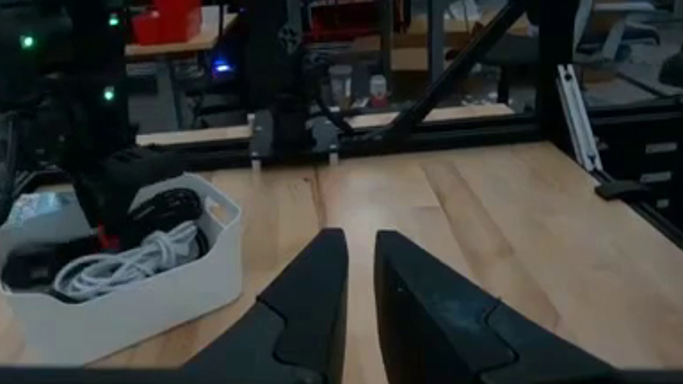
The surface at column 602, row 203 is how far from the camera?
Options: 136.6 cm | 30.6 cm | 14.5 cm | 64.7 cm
64.7 cm
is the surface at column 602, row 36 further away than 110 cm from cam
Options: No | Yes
Yes
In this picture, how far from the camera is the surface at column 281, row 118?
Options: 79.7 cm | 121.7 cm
79.7 cm
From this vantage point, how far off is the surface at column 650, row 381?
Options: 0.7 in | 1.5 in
1.5 in
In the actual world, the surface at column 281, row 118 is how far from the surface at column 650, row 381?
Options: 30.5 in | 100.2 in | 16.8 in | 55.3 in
30.5 in
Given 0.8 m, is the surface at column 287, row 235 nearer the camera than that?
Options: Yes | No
Yes
